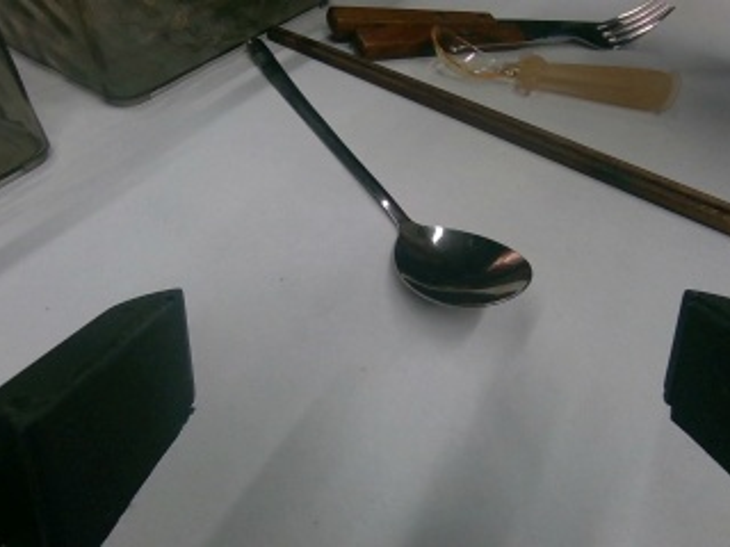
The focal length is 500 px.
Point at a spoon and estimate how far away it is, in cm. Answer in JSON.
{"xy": [623, 85], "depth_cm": 24.5}
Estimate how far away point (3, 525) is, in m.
0.051
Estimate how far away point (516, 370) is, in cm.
15.1
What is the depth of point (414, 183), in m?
0.197
